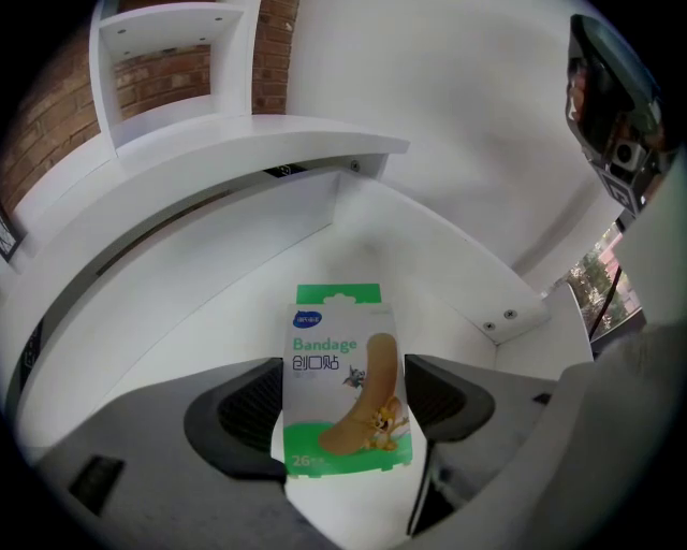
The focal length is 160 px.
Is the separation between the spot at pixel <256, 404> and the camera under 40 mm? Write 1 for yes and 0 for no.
0

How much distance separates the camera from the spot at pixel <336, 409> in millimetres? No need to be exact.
69

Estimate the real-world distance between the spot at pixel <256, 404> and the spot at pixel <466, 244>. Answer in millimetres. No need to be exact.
205

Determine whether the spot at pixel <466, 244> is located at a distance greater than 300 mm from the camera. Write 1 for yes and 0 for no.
0

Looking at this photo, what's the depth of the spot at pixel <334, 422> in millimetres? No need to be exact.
65

